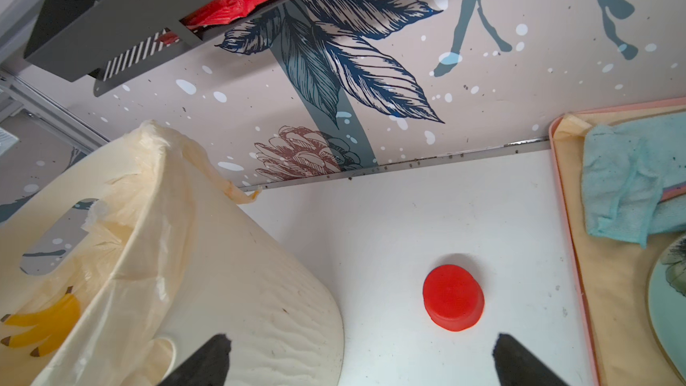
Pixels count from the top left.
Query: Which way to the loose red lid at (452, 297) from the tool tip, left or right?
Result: right
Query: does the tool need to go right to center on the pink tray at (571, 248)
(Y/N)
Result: Y.
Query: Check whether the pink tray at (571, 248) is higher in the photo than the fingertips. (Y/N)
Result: Y.
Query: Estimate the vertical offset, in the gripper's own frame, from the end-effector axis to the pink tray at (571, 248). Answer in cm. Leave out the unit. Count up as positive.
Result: -10.3
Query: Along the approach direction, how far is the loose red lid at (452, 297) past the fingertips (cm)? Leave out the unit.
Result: 17.3
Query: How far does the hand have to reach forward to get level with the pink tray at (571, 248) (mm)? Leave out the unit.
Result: 193
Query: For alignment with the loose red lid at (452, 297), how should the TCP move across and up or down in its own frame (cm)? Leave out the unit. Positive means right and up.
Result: (10.9, -15.6)
